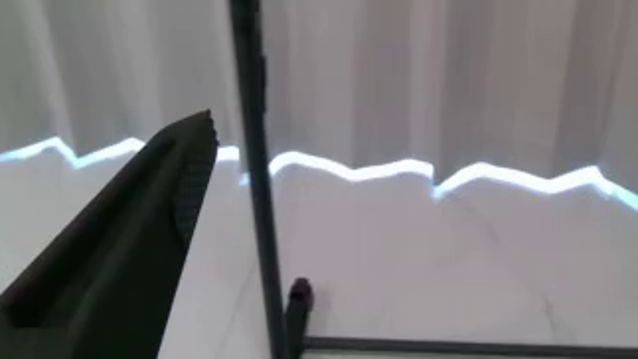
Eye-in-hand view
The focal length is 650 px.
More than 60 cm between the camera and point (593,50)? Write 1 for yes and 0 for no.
1
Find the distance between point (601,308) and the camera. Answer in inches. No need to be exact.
41 in
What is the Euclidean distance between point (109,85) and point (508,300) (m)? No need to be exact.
0.95 m
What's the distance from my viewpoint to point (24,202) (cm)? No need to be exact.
135 cm
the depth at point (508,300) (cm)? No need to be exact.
106 cm
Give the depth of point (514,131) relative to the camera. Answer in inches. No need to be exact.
51 in
